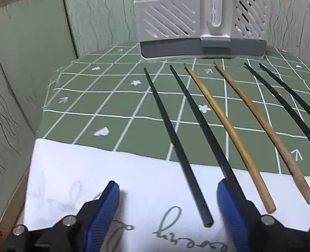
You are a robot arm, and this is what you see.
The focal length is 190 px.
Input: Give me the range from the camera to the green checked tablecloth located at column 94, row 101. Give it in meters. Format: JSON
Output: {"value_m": 0.233}
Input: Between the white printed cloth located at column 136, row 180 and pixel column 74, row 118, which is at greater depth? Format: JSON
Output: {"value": "pixel column 74, row 118"}
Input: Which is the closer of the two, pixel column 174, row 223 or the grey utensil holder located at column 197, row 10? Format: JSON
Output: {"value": "pixel column 174, row 223"}
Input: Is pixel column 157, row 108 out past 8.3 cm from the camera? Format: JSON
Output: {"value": true}
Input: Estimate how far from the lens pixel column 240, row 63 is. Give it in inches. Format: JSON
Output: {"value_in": 11.3}
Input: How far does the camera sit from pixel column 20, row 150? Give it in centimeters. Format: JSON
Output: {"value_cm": 60.0}
